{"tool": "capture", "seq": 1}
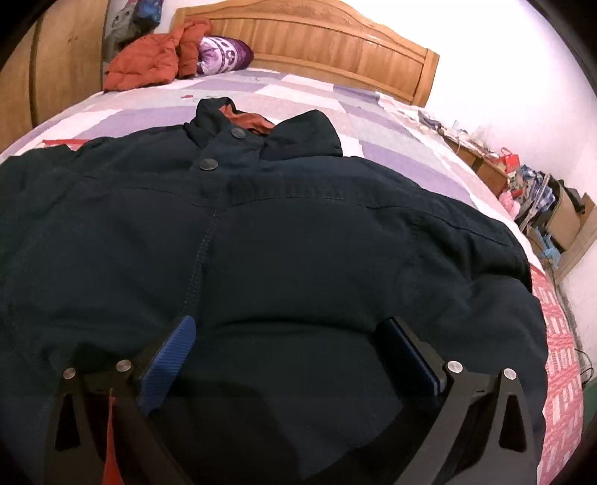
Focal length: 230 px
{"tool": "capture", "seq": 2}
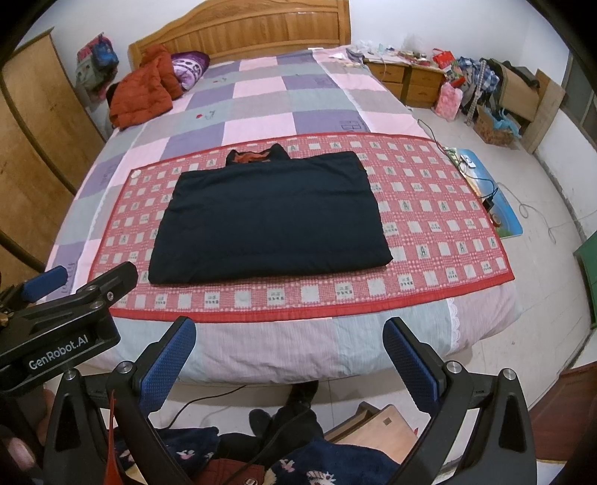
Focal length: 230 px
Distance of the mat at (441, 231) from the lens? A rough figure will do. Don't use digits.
sixty centimetres
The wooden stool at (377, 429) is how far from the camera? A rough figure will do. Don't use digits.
fifty-three centimetres
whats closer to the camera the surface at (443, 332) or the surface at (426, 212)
the surface at (443, 332)
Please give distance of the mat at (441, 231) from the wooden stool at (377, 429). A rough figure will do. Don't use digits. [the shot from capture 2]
sixty-four centimetres
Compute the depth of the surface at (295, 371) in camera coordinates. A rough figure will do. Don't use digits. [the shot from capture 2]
forty-nine centimetres
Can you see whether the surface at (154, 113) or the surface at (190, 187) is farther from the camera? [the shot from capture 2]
the surface at (154, 113)
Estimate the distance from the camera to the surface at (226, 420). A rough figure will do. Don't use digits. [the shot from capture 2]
eighty-four centimetres
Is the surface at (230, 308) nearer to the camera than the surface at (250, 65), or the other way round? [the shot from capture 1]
the surface at (230, 308)
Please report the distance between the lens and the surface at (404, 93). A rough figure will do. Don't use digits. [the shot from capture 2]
one hundred sixty-nine centimetres
